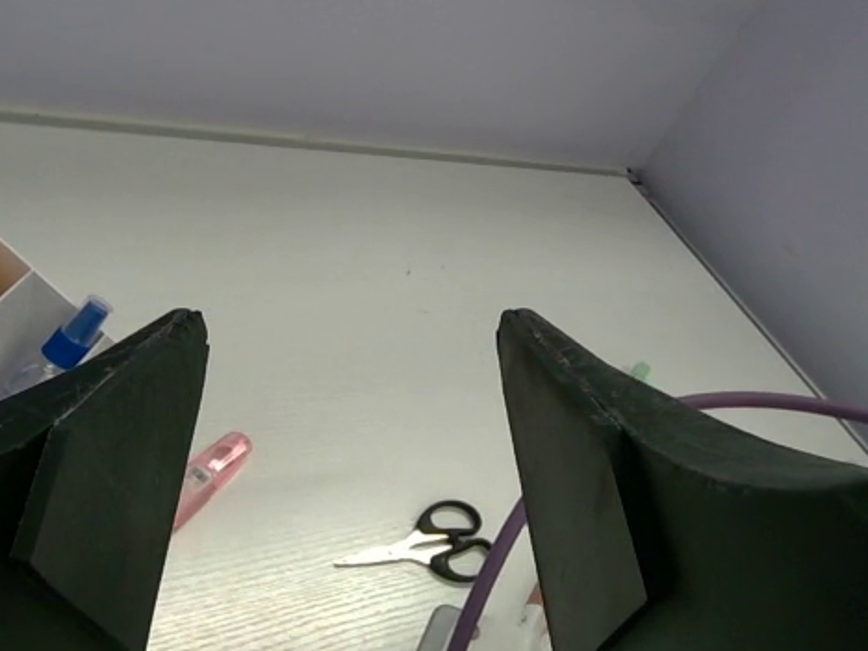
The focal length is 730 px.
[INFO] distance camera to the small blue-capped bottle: 0.40 m
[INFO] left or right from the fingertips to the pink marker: left
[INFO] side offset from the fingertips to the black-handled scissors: 0.04 m right
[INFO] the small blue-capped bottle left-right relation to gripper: left
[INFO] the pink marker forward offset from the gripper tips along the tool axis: 0.10 m
